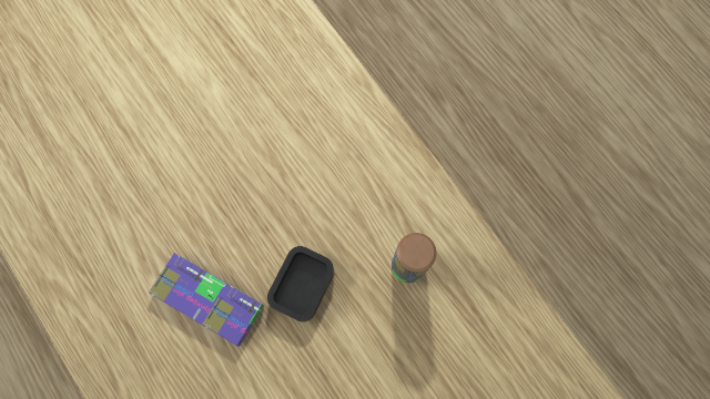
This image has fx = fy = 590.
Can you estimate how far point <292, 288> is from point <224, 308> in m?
0.10

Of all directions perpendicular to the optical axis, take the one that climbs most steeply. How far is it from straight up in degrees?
75

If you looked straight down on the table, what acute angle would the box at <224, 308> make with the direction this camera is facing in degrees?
60

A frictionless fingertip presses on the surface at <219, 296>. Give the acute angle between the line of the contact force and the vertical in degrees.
0

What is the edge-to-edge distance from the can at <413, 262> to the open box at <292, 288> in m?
0.09

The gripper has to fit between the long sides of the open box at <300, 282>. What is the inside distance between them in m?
0.06

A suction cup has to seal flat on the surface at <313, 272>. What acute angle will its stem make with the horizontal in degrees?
90

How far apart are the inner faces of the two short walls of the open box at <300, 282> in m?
0.08

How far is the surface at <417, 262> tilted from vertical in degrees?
89

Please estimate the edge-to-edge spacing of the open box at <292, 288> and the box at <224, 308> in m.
0.01

